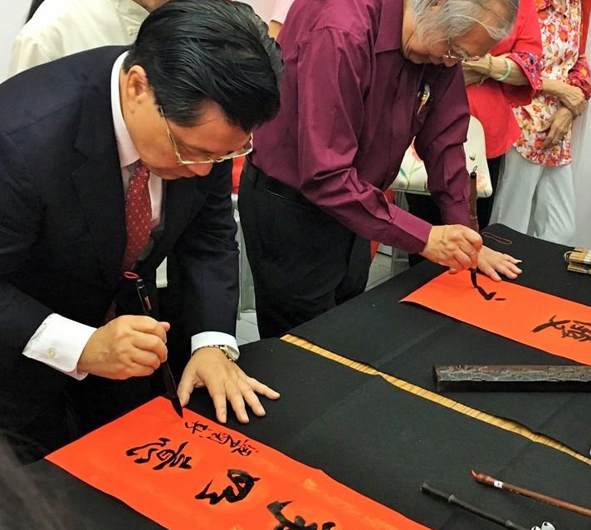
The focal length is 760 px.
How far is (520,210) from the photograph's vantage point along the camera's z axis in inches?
124

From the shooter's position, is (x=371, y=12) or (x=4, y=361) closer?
(x=4, y=361)

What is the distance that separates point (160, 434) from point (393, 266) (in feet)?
8.31

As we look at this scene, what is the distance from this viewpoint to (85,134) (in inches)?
46.7

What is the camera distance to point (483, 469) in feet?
3.59

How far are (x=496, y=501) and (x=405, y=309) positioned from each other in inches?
23.5

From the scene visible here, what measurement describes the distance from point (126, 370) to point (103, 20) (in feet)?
3.15

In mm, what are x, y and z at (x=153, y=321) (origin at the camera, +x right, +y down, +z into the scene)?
(-213, 85, 1149)

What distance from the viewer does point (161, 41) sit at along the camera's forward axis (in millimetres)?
1080

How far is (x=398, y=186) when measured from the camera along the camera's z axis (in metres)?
2.42

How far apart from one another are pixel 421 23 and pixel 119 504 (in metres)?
1.10

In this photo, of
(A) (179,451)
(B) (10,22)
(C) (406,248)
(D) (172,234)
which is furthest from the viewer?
(B) (10,22)

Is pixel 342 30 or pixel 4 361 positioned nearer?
pixel 4 361

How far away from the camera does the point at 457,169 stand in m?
1.91

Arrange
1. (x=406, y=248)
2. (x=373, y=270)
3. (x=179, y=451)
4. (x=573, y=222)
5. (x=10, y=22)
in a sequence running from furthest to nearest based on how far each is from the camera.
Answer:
(x=373, y=270)
(x=573, y=222)
(x=10, y=22)
(x=406, y=248)
(x=179, y=451)

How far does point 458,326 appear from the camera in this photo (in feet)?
4.98

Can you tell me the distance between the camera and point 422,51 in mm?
1609

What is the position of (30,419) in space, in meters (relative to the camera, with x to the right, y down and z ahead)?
(-0.47, 0.27, 1.37)

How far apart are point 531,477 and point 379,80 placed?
925 mm

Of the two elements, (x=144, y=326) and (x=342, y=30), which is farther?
(x=342, y=30)

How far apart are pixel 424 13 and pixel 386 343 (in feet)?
2.21

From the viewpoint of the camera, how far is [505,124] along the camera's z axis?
105 inches

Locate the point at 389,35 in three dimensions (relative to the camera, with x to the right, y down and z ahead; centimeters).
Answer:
(20, -49, 163)
